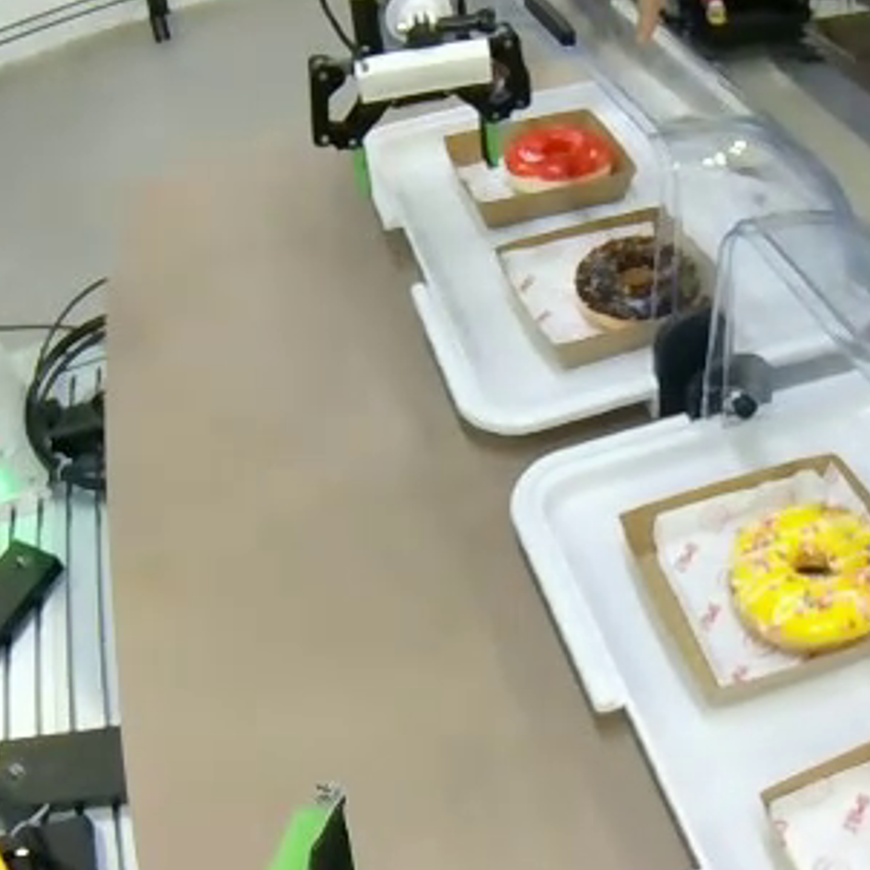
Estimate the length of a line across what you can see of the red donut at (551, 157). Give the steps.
Physical span ≈ 8.4 cm
Edges: (509, 166), (604, 144)
Span in pixels = sqrt((604 - 509)^2 + (166 - 144)^2) = 98 px
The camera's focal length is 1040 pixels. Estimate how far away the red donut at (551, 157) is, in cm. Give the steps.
Distance from the camera = focal length * physical span / span in pixels = 1040 * 8.4 / 98 = 89.1 cm
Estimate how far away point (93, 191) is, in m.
2.699
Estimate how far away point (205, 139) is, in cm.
283.7
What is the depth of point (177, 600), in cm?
61.1
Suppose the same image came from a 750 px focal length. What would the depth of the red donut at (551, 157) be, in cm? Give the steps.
Distance from the camera = focal length * physical span / span in pixels = 750 * 8.4 / 98 = 64.3 cm
